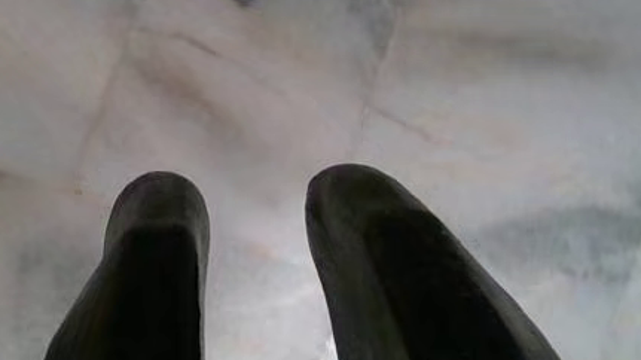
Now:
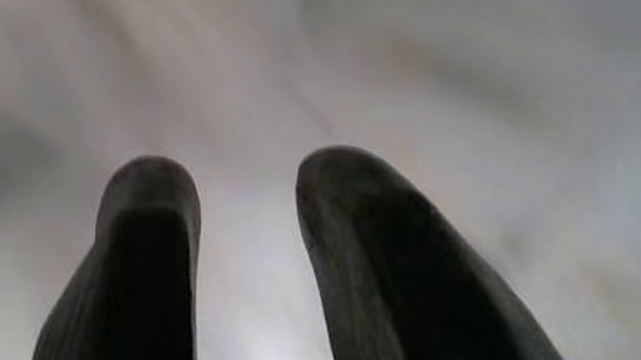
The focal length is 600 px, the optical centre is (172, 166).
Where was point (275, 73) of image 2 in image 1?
[369, 98]
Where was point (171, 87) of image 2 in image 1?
[277, 140]
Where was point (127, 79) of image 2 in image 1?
[233, 145]
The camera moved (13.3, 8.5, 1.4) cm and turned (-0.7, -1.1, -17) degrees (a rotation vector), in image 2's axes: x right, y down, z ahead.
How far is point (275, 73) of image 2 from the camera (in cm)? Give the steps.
Match in image 1: (369, 98)
Lens distortion: small
Corrected for the turn = (369, 98) rotated by (0.7, 1.1, 17) degrees = (394, 153)
Shift in x = 394 - 275 = 119 px
Pixels from centre = 394 - 172 = 222 px
Depth = (focal length * move right - pixels from centre * move ahead) / shift = (600 * 13.3 - 222 * 1.4) / 119 = (7980 - 310.8) / 119 = 7669.2 / 119 = 64.4 cm
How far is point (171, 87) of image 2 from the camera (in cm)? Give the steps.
Match in image 1: (277, 140)
Lens distortion: small
Corrected for the turn = (277, 140) rotated by (0.7, 1.1, 17) degrees = (293, 166)
Shift in x = 293 - 171 = 122 px
Pixels from centre = 293 - 172 = 121 px
Depth = (focal length * move right - pixels from centre * move ahead) / shift = (600 * 13.3 - 121 * 1.4) / 122 = (7980 - 169.4) / 122 = 7810.6 / 122 = 64.0 cm
